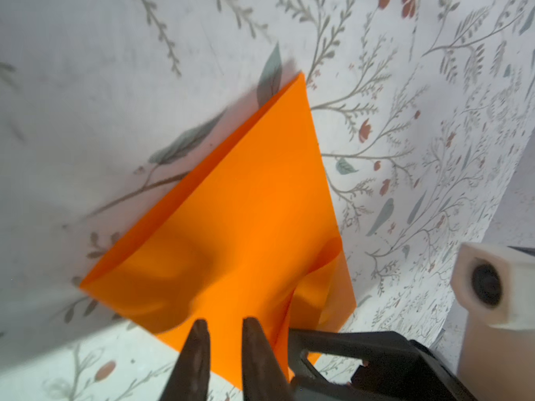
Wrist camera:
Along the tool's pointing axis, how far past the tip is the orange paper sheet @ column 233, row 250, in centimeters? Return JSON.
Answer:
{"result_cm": 2.3}
